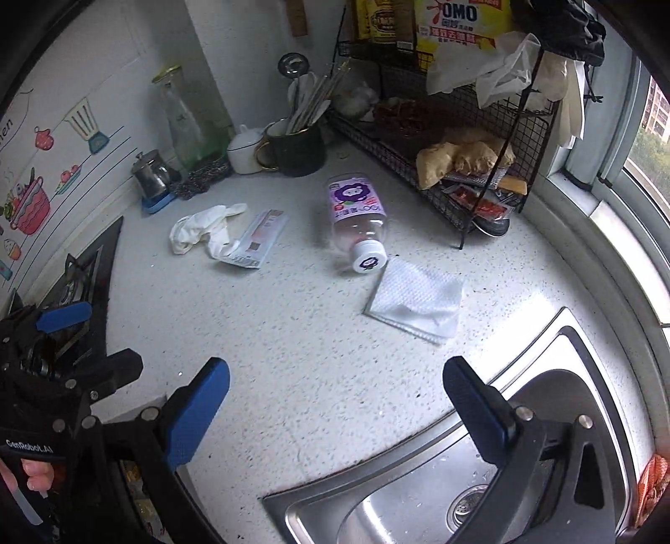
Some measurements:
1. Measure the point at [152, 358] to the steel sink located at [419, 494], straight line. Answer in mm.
Just about 345 mm.
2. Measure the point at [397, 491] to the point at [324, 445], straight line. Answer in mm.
Just about 79 mm.
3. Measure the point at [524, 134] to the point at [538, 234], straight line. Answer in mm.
Just about 140 mm.
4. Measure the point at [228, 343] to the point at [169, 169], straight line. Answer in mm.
Just about 427 mm.
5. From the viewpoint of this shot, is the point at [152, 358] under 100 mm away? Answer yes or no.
no
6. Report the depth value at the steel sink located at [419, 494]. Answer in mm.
157 mm or so.
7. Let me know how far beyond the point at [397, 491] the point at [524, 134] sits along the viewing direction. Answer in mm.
About 59 mm.
